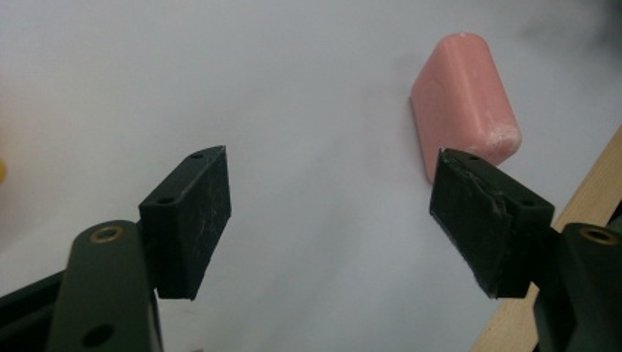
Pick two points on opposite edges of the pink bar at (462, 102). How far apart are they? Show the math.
Actual size ≈ 5.4 cm
Edges: (416, 115), (504, 91)
Apparent size = √((504 − 416)² + (115 − 91)²) = 91 px
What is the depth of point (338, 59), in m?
0.234
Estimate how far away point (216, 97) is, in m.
0.210
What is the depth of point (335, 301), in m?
0.162
